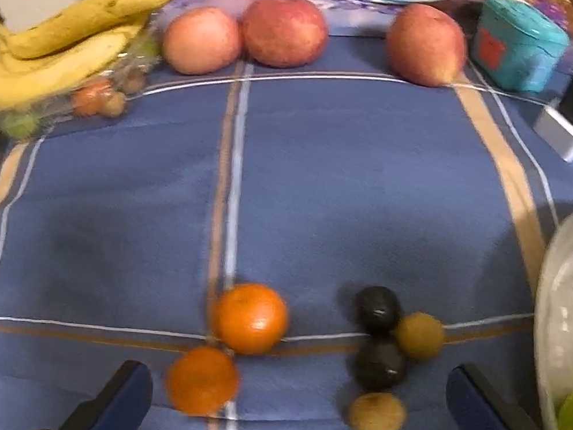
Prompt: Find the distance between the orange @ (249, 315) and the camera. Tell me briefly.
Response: Roughly 16.6 cm.

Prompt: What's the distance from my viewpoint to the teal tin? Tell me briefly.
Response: 24.4 cm.

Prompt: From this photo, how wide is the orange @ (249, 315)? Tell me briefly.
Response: Looks like 3.6 cm.

